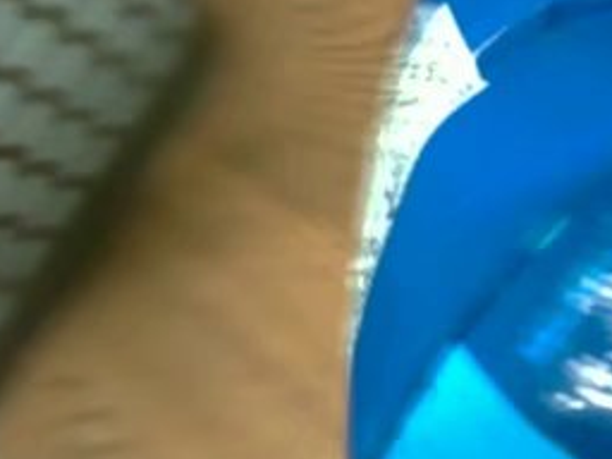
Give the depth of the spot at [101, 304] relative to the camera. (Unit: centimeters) 51.3 cm
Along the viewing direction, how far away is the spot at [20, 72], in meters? 0.442 m
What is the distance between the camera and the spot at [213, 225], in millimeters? 480 mm
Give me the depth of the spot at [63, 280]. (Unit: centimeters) 52.7 cm
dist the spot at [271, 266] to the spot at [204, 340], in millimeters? 58 mm
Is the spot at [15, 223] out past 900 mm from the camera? no
